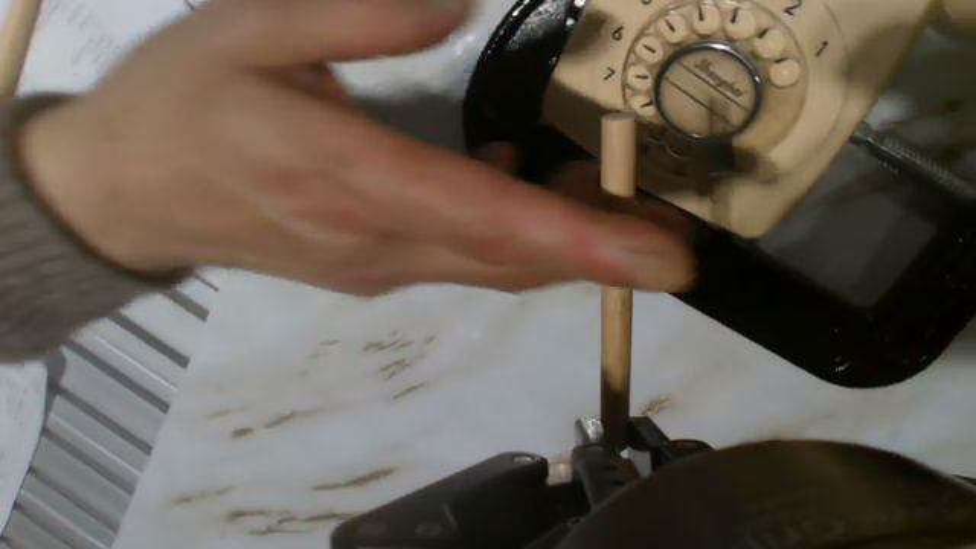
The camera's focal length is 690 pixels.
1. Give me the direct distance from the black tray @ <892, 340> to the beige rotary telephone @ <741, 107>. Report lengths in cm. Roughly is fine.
17cm.
